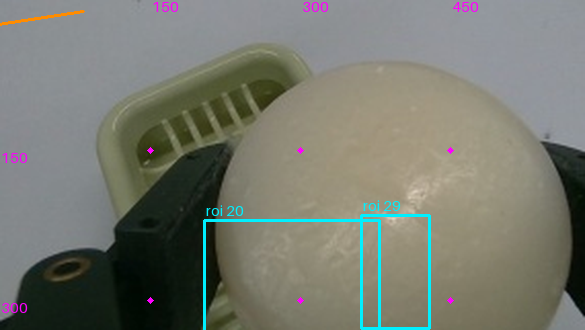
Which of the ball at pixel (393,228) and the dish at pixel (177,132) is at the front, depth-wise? ball
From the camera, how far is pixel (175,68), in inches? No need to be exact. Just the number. 9
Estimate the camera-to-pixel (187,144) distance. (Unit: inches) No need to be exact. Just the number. 8
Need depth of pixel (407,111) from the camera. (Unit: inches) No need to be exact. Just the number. 3
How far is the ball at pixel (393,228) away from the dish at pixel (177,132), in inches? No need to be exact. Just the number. 6
